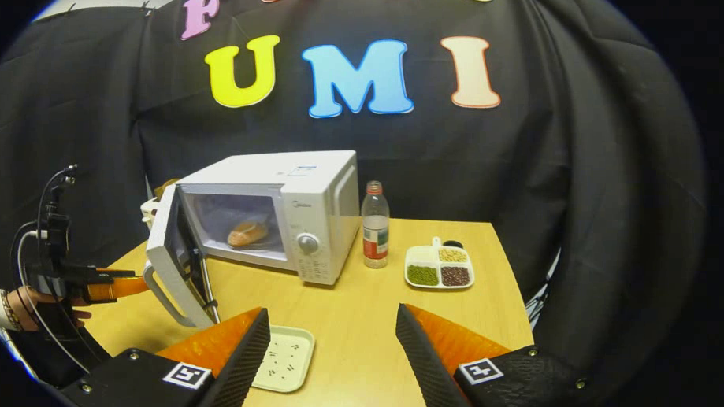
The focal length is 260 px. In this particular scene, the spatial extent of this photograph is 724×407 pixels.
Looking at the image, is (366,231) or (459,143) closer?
(366,231)

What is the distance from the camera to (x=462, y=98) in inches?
25.83

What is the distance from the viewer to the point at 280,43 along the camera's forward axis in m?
0.657

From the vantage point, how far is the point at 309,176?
487 millimetres

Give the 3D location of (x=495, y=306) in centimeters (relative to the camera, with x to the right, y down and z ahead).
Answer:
(28.2, 23.3, 42.3)

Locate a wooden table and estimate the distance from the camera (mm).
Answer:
(368, 367), 331 mm

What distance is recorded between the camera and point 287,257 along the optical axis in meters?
0.543

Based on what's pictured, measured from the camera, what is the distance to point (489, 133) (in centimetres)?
67.4

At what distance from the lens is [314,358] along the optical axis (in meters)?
0.348

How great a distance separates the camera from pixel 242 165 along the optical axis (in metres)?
0.615

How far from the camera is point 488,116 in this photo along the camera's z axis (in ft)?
2.160

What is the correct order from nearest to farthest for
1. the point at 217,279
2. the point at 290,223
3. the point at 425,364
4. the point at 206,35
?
the point at 425,364, the point at 290,223, the point at 217,279, the point at 206,35

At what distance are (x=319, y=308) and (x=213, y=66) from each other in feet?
3.203

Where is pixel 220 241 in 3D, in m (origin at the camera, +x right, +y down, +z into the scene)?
(-0.392, 0.121, 0.618)

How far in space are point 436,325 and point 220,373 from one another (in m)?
0.107

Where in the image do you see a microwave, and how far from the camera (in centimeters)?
(297, 201), 43.3 centimeters

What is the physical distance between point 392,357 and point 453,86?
0.782m

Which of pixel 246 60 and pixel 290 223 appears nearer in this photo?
pixel 290 223

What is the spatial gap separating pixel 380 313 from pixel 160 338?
480 millimetres
